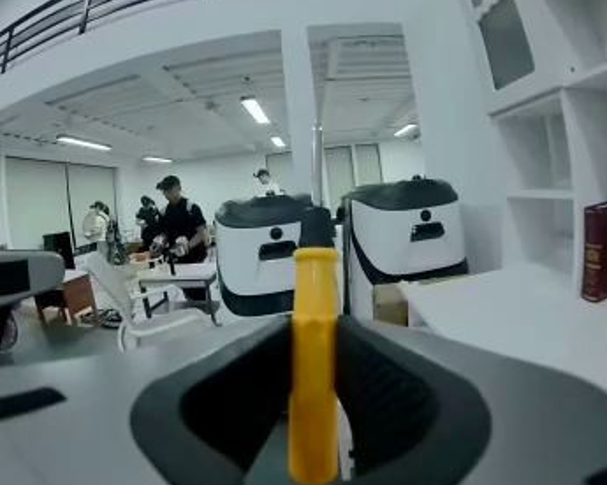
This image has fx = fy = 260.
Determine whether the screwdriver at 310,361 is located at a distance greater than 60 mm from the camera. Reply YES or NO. YES
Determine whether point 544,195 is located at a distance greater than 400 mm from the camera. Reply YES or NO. YES
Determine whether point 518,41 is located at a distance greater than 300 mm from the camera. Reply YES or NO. YES
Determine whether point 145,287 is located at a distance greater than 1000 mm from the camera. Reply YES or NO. YES
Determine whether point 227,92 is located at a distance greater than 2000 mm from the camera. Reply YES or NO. YES
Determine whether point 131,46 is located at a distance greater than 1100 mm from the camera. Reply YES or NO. YES
